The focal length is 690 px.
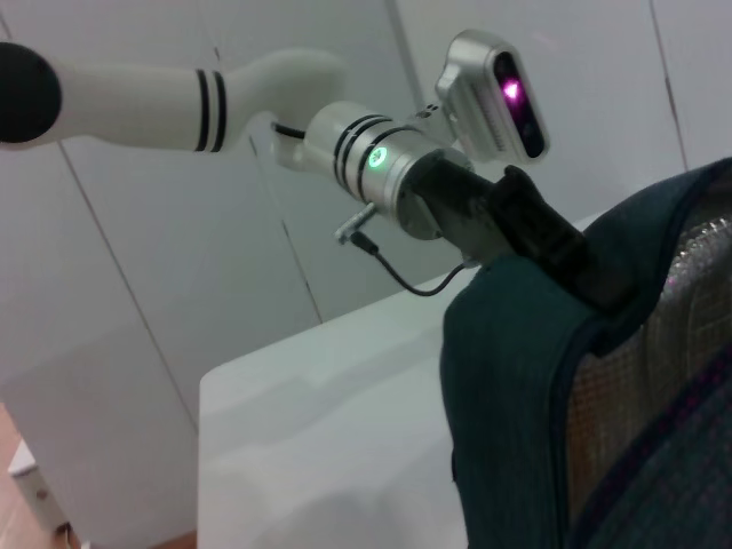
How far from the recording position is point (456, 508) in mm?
431

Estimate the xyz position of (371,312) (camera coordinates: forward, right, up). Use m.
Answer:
(0.814, -0.003, -0.042)

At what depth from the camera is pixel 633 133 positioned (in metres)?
0.807

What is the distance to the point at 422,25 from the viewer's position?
4.046 feet

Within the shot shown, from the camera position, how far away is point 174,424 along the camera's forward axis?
1643mm

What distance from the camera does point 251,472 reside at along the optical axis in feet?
1.813

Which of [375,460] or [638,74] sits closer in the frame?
[375,460]

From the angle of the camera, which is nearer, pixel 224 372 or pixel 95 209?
pixel 224 372

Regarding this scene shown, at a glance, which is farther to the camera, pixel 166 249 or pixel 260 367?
pixel 166 249

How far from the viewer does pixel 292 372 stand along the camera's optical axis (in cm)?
71.7

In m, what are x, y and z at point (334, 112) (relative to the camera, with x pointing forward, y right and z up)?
(0.489, -0.028, 0.116)

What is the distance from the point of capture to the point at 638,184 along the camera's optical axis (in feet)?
2.751

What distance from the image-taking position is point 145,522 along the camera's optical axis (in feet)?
5.676

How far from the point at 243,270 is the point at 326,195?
0.826 ft

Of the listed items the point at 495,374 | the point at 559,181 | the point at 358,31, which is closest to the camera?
the point at 495,374

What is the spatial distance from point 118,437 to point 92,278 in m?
0.397

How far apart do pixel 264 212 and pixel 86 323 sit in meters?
0.464

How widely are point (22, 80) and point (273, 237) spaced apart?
112.6cm

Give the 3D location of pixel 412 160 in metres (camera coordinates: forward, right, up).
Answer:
(0.416, 0.023, 0.070)

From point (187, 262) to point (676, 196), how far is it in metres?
1.334

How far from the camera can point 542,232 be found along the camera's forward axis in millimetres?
330

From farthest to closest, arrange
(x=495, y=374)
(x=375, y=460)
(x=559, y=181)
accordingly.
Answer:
(x=559, y=181) → (x=375, y=460) → (x=495, y=374)

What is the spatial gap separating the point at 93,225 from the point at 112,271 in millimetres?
106
